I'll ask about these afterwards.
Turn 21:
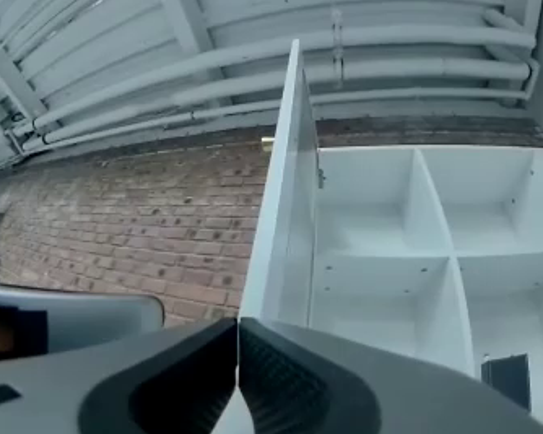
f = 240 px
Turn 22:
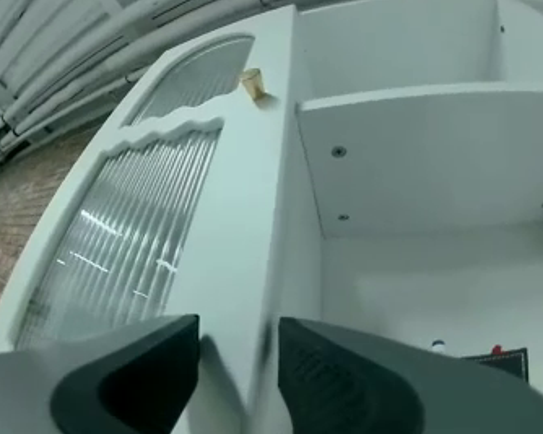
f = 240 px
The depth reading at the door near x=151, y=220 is 6.7 inches.
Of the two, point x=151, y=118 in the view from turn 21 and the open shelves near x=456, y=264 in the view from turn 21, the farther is point x=151, y=118 in the view from turn 21.
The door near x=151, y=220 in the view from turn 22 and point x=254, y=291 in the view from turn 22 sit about 4.0 inches from each other.
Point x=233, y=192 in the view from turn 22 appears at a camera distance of 5.7 inches.
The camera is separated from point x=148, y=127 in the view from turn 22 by 9.7 inches.
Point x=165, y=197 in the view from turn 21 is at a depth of 45.3 inches.
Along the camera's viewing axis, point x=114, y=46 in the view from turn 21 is 51.8 inches out.
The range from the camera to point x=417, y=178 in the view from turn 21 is 24.1 inches.
